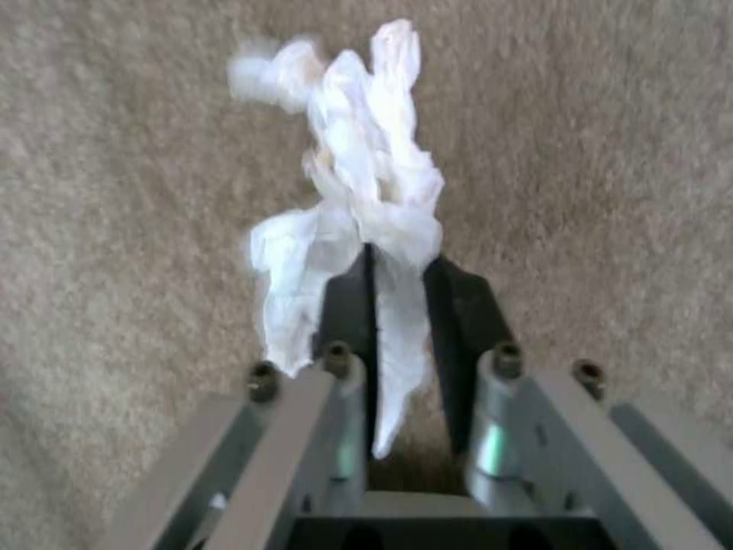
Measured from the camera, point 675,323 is 5.2in away.
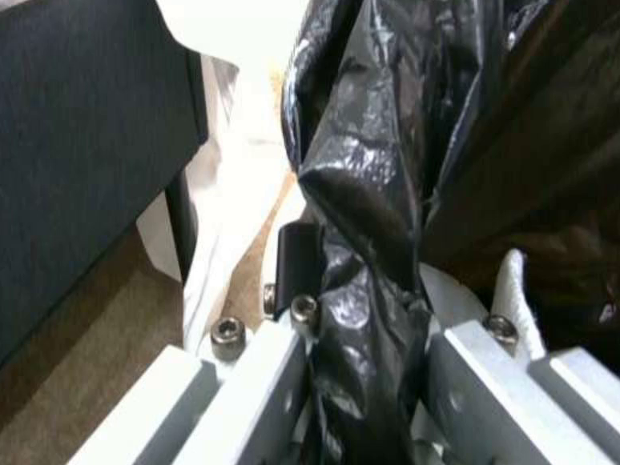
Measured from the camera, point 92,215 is 11.3in away.
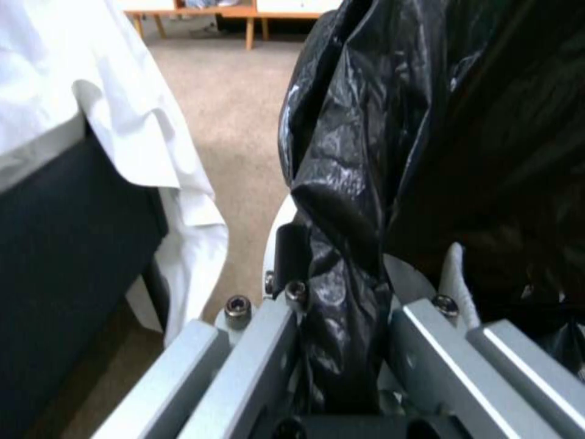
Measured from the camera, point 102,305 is 13.2in away.
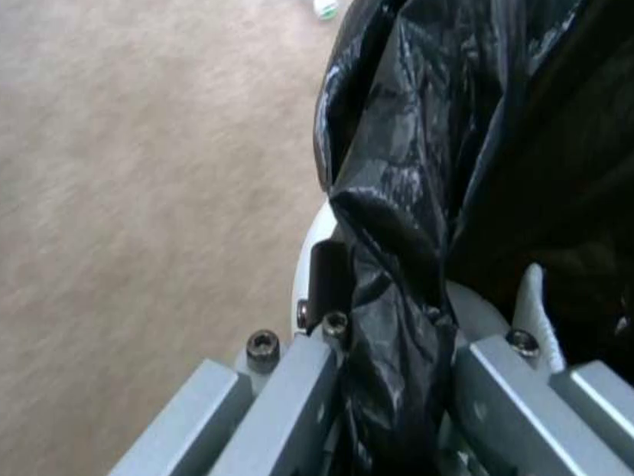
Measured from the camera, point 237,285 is 16.9in away.
